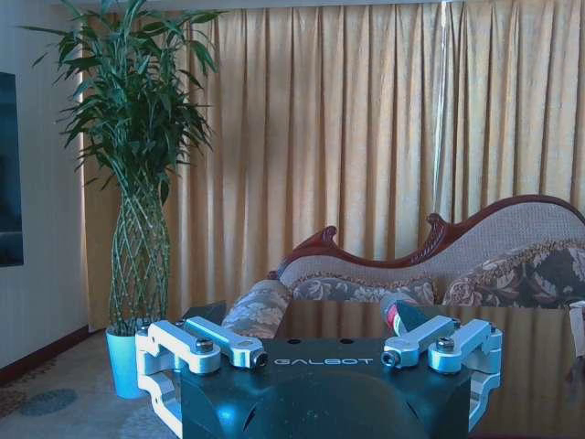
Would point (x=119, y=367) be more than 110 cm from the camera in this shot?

Yes.

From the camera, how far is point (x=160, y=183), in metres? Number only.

2.045

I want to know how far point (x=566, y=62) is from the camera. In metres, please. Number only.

2.339

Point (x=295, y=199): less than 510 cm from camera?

Yes.

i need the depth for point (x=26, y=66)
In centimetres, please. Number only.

210.9

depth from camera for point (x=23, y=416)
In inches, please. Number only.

68.0

